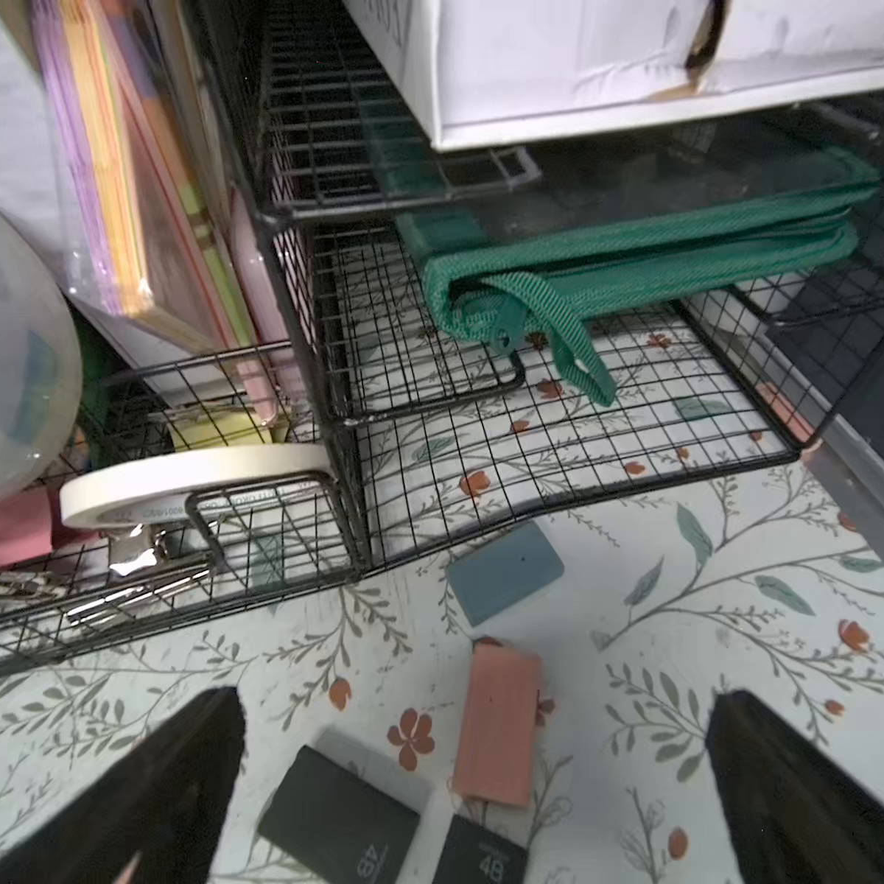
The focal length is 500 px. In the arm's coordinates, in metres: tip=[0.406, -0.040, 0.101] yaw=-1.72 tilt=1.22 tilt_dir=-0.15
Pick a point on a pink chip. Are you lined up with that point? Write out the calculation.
Pink chip: at (499, 735)
Going straight down, the gripper lands at: (485, 800)
Offset right in the image ≈ 0.005 m
Offset up in the image ≈ 0.017 m
Image right, in the arm's axes = (cos(yaw), sin(yaw)) = (cos(-1.72), sin(-1.72)) = (-0.149, -0.989)
Image up, in the arm's axes = (-sin(yaw), cos(yaw)) = (0.989, -0.149)
Move = offset right · image right + offset up · image up = 0.005 · (-0.149, -0.989) + 0.017 · (0.989, -0.149) = (0.016, -0.007) m
New position = tip + move = (0.406, -0.040) + (0.016, -0.007) = (0.422, -0.047) m
Length of the move = √(0.016² + (-0.007)²) = 0.017 m
Lined up (within 0.02 m)? 0.017 < 0.02, so yes
